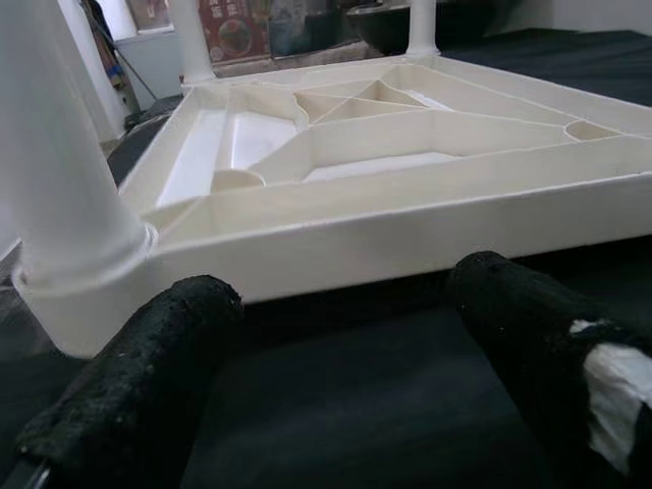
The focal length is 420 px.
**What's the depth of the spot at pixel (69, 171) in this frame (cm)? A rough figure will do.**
12 cm

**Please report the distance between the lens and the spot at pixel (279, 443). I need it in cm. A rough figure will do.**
13 cm

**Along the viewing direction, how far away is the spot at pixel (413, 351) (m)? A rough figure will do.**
0.15 m

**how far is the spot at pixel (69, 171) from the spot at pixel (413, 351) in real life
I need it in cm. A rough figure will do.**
13 cm

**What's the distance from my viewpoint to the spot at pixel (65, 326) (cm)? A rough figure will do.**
13 cm

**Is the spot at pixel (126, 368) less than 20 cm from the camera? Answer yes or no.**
Yes

